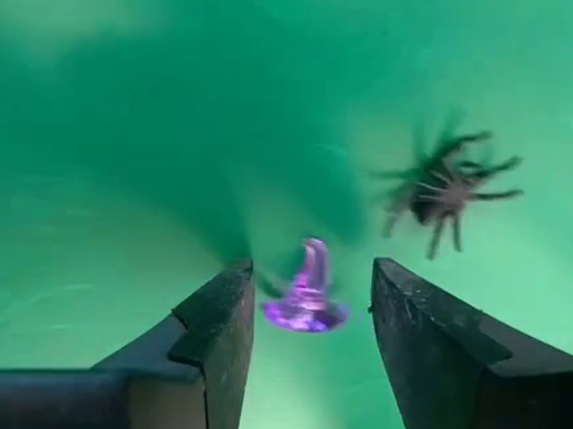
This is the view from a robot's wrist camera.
Looking at the purple witch hat seen at (306, 291) and the spot at pixel (349, 119), the one further back is the purple witch hat seen at (306, 291).
Given the spot at pixel (539, 344) and the black spider seen at (441, 191), the farther one from the lens is the black spider seen at (441, 191).
The camera's distance to the spot at pixel (513, 34) comes out to 9.0 centimeters.
The real-world distance between the black spider seen at (441, 191) and the purple witch hat seen at (306, 291) is approximately 4.5 centimeters.
Ranking the spot at pixel (158, 148) and the spot at pixel (543, 223) by depth, the farther comes out as the spot at pixel (543, 223).
